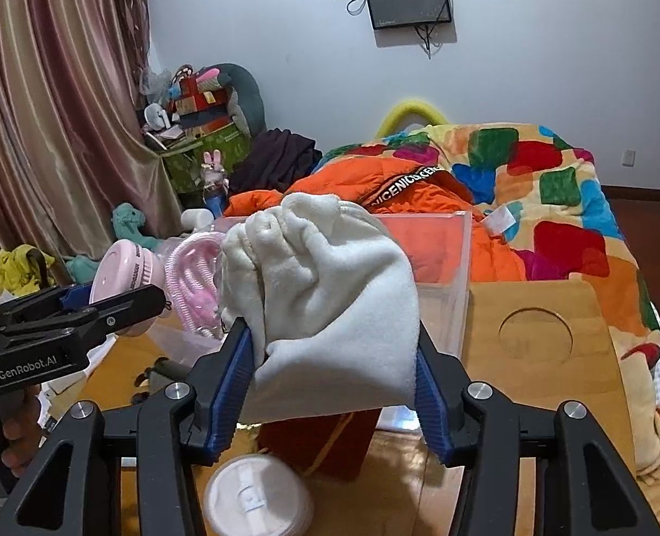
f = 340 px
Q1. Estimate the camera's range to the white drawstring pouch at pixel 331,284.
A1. 0.112 m

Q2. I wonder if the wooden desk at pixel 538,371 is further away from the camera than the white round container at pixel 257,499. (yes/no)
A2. yes

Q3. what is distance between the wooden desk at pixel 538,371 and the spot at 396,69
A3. 1.693 m

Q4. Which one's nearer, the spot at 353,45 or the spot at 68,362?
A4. the spot at 68,362

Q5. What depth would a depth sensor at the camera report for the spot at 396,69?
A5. 1.492 m

